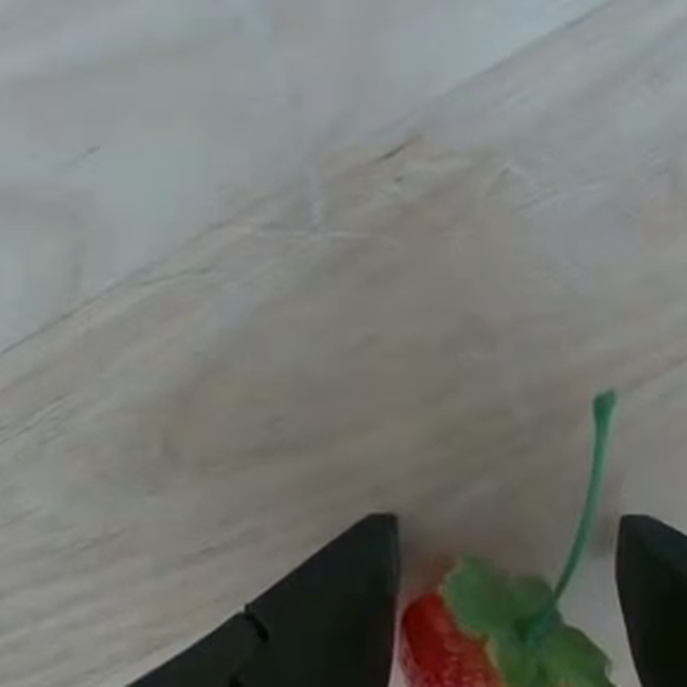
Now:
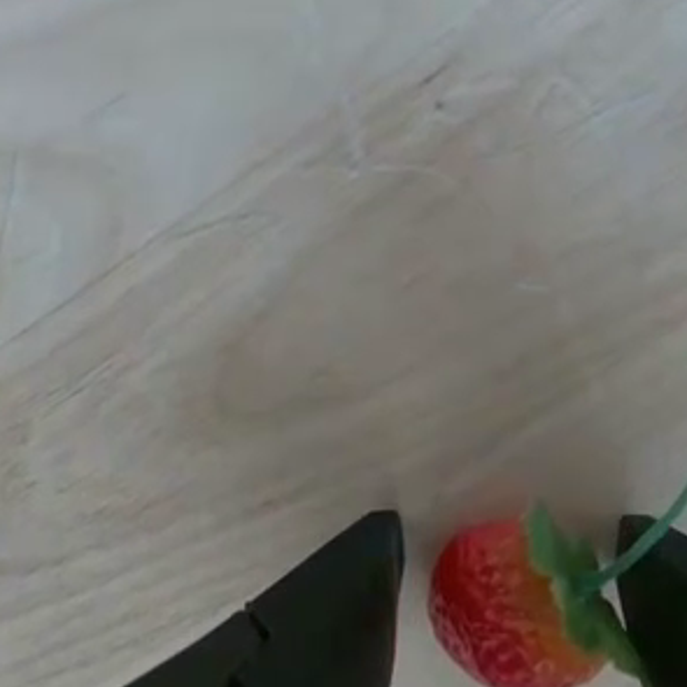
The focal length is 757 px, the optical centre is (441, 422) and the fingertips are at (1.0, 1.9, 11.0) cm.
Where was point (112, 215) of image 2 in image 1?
[74, 260]
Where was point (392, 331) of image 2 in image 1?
[344, 387]
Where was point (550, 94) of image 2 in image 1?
[503, 177]
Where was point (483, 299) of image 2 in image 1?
[434, 362]
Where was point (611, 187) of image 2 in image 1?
[558, 266]
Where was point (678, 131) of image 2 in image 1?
[622, 219]
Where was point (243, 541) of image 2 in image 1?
[183, 585]
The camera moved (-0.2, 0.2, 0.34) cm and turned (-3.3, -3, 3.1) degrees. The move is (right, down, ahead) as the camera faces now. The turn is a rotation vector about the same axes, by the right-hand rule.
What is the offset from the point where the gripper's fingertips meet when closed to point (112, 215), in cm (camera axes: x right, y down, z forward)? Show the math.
In image 1: (74, 260)
Lens distortion: small
Corrected for the turn = (74, 260) rotated by (3.3, 3, -3.1) degrees = (108, 237)
Shift in y = 237 - 215 = 22 px
Pixels from centre = 237 - 422 = -185 px
Depth = (focal length * move down - pixels from centre * move ahead) / shift = (757 * 0.2 - (-185) * 0.34) / 22 = (151.4 - (-62.9)) / 22 = 214.3 / 22 = 9.7 cm
Right of the camera = (x - centre x) * depth / focal length = (112 - 441) * 9.7 / 757 = -4.2 cm
Down from the camera = (y - centre y) * depth / focal length = (215 - 422) * 9.7 / 757 = -2.7 cm
Offset = (right, down, depth) - fingertips = (-4.2, -2.7, 9.7) - (1.0, 1.9, 11.0) = (-5.2, -4.6, -1.3) cm
If I closed now, would that point be between the fingertips? no
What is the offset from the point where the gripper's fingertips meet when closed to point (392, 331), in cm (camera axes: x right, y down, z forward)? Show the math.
In image 1: (344, 387)
Lens distortion: small
Corrected for the turn = (344, 387) rotated by (3.3, 3, -3.1) degrees = (381, 348)
Shift in y = 348 - 331 = 17 px
Pixels from centre = 348 - 422 = -74 px
Depth = (focal length * move down - pixels from centre * move ahead) / shift = (757 * 0.2 - (-74) * 0.34) / 17 = (151.4 - (-25.16)) / 17 = 176.56 / 17 = 10.4 cm
Right of the camera = (x - centre x) * depth / focal length = (392 - 441) * 10.4 / 757 = -0.7 cm
Down from the camera = (y - centre y) * depth / focal length = (331 - 422) * 10.4 / 757 = -1.3 cm
Offset = (right, down, depth) - fingertips = (-0.7, -1.3, 10.4) - (1.0, 1.9, 11.0) = (-1.7, -3.2, -0.6) cm
If I closed now, would that point be between the fingertips? no
